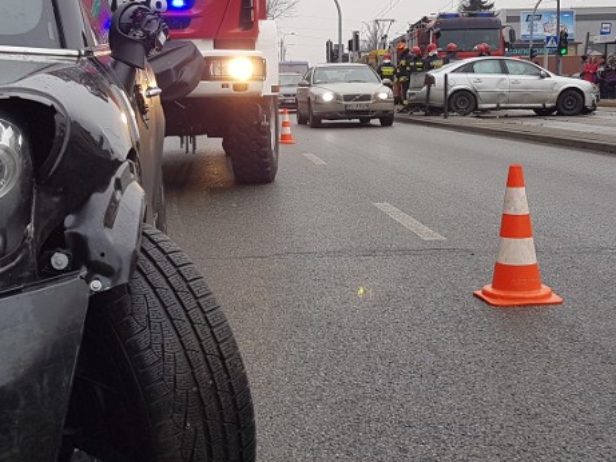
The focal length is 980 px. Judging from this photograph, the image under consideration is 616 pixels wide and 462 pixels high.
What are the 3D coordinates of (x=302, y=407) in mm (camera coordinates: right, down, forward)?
(-18, 575, 3215)

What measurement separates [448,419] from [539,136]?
43.7ft

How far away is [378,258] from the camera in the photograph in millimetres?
5914

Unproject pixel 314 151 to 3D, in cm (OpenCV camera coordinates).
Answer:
(10, -119, 1461)

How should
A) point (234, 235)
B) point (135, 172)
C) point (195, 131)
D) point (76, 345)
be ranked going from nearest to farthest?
1. point (76, 345)
2. point (135, 172)
3. point (234, 235)
4. point (195, 131)

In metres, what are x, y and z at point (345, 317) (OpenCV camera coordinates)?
(0.17, 0.39, 4.44)

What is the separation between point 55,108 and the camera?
67.4 inches

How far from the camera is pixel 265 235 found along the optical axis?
6.79 m

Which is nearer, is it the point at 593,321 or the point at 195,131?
the point at 593,321

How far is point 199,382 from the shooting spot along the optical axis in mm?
1920

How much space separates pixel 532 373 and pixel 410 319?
890 mm

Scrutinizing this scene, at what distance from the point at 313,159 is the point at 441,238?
6568 mm

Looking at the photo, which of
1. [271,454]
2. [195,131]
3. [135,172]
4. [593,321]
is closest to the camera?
[135,172]

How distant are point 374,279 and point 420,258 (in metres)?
0.69

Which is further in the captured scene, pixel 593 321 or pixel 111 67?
pixel 593 321

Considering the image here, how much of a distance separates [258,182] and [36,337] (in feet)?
27.6

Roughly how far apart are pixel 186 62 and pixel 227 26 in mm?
4404

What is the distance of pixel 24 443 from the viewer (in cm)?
152

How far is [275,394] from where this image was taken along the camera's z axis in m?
3.35

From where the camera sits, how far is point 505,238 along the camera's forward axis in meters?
4.80

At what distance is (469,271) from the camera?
5458 millimetres

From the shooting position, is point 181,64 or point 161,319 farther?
point 181,64

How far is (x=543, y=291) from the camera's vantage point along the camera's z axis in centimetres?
472
